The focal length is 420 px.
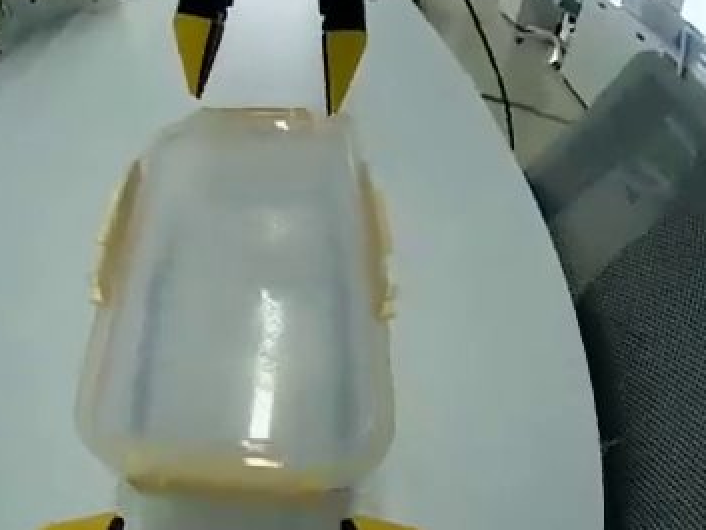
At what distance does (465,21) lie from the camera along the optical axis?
2.915 meters

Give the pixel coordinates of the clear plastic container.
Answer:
(239, 311)

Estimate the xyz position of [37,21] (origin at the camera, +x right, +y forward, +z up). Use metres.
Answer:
(-0.432, 0.432, 0.404)

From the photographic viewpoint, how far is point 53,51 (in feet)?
1.278

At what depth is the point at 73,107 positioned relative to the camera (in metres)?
0.315

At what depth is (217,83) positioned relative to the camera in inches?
13.94

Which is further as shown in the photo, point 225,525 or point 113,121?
point 113,121

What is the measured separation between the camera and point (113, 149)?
285 mm

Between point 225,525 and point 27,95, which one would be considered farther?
point 27,95

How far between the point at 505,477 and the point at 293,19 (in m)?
0.520

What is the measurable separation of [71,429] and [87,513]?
1.78 inches

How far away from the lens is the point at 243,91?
1.149 feet

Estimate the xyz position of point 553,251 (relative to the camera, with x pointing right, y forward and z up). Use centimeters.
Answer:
(15.8, 30.5, 1.6)

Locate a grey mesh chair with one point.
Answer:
(693, 353)

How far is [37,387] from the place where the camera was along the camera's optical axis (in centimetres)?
17.2

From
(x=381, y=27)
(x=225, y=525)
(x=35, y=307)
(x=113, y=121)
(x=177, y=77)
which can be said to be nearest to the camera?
(x=225, y=525)

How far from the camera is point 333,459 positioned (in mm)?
185

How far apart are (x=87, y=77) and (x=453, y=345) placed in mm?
423

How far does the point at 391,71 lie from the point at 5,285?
402mm
